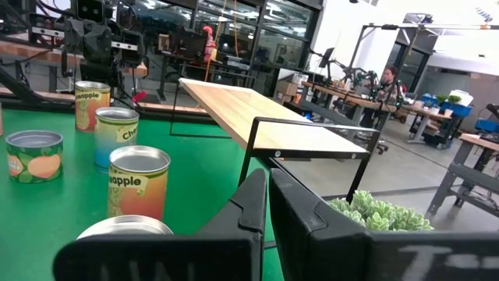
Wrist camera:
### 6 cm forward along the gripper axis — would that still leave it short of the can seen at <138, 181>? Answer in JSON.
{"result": true}

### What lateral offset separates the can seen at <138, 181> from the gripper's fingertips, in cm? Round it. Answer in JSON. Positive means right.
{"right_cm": -13}

